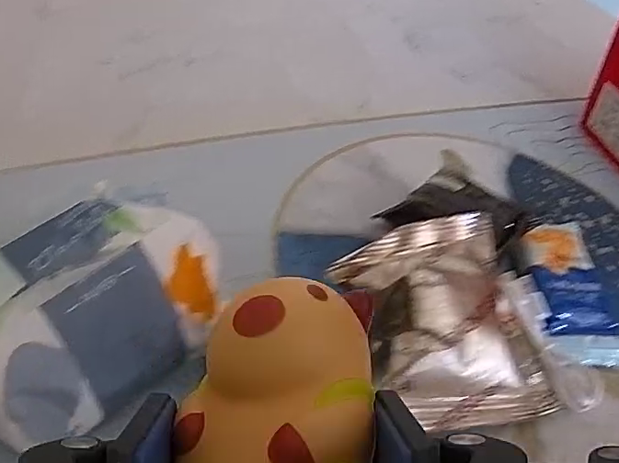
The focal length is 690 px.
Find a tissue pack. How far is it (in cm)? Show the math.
Position in the image: (61, 322)
Endpoints: (43, 223), (127, 400)
Apparent size = √((127 − 43)² + (400 − 223)²) = 196 px
Physical size ≈ 7.2 cm
Distance from the camera = focal length × physical size ÷ apparent size = 690 × 7.2 ÷ 196 = 25.3 cm
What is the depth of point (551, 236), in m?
0.35
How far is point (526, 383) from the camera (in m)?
0.28
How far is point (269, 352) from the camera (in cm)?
14.2
